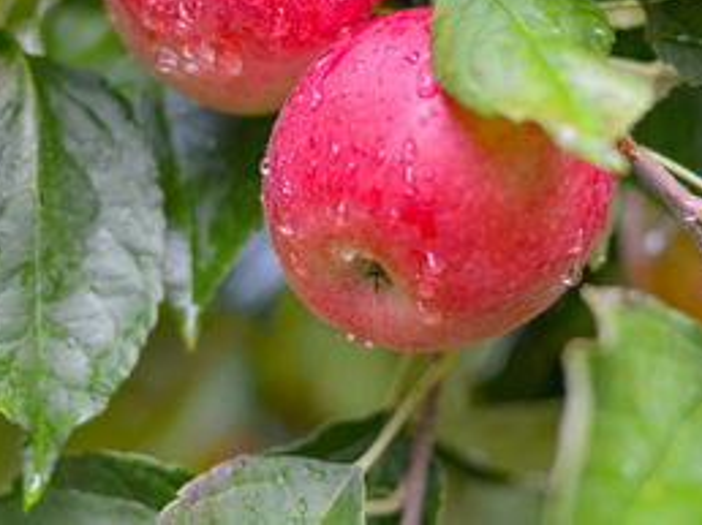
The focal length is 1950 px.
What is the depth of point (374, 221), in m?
0.379
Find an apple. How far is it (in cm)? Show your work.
Position in the image: (420, 199)
Endpoints: (284, 107), (559, 295)
Size in pixels = sqrt((559 - 284)^2 + (295 - 107)^2) = 333 px
True size ≈ 6.5 cm
Depth = focal length * true size / size in pixels = 1950 * 6.5 / 333 = 38.1 cm
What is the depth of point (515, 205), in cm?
37.6
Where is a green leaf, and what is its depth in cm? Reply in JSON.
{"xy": [28, 238], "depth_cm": 43.0}
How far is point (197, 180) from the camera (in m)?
0.464
